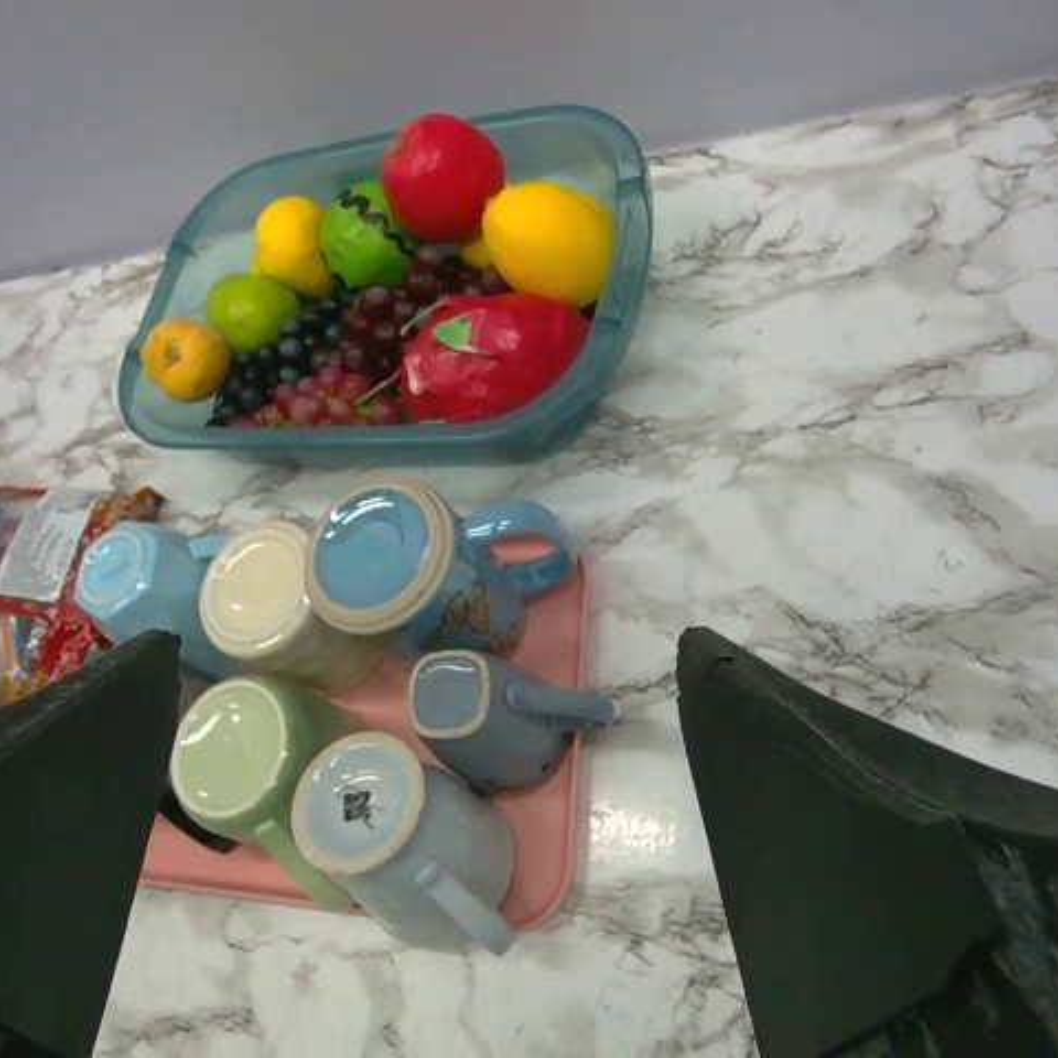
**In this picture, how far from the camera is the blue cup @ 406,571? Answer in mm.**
414mm

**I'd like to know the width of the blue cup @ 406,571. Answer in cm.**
7.2cm

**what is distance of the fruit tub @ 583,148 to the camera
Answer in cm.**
54.6cm

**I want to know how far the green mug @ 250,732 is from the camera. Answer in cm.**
44.2cm

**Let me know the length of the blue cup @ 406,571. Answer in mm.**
135mm

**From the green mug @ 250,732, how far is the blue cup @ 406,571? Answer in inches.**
4.7in

